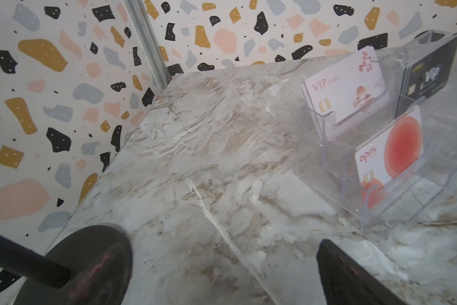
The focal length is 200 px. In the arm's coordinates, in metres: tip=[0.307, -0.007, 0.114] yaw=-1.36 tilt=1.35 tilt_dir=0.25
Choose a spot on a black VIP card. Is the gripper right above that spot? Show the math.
Black VIP card: at (427, 78)
Spot straight below the gripper: below the image
Gap right in the image ≈ 0.203 m
Gap up in the image ≈ 0.142 m
Image right, in the arm's axes = (cos(yaw), sin(yaw)) = (cos(-1.36), sin(-1.36)) = (0.209, -0.978)
Image up, in the arm's axes = (-sin(yaw), cos(yaw)) = (0.978, 0.209)
Move = gap right × image right + gap up × image up = 0.203 × (0.209, -0.978) + 0.142 × (0.978, 0.209) = (0.181, -0.169) m
Target = tip + move = (0.307, -0.007) + (0.181, -0.169) = (0.488, -0.176) m
Distance to move = √(0.181² + (-0.169)²) = 0.248 m
Lined up (within 0.02 m)? 0.248 ≥ 0.02, so no
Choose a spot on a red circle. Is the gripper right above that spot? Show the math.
Red circle: at (391, 146)
Spot straight below the gripper: below the image
Gap right in the image ≈ 0.143 m
Gap up in the image ≈ 0.084 m
Image right, in the arm's axes = (cos(yaw), sin(yaw)) = (cos(-1.36), sin(-1.36)) = (0.209, -0.978)
Image up, in the arm's axes = (-sin(yaw), cos(yaw)) = (0.978, 0.209)
Move = gap right × image right + gap up × image up = 0.143 × (0.209, -0.978) + 0.084 × (0.978, 0.209) = (0.112, -0.122) m
Target = tip + move = (0.307, -0.007) + (0.112, -0.122) = (0.419, -0.129) m
Distance to move = √(0.112² + (-0.122)²) = 0.166 m
Lined up (within 0.02 m)? 0.166 ≥ 0.02, so no
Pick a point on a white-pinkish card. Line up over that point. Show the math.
White-pinkish card: at (346, 90)
Spot straight below the gripper: below the image
Gap right in the image ≈ 0.119 m
Gap up in the image ≈ 0.126 m
Image right, in the arm's axes = (cos(yaw), sin(yaw)) = (cos(-1.36), sin(-1.36)) = (0.209, -0.978)
Image up, in the arm's axes = (-sin(yaw), cos(yaw)) = (0.978, 0.209)
Move = gap right × image right + gap up × image up = 0.119 × (0.209, -0.978) + 0.126 × (0.978, 0.209) = (0.148, -0.090) m
Target = tip + move = (0.307, -0.007) + (0.148, -0.090) = (0.455, -0.097) m
Distance to move = √(0.148² + (-0.090)²) = 0.173 m
Lined up to begin with (within 0.02 m)? 0.173 ≥ 0.02, so no
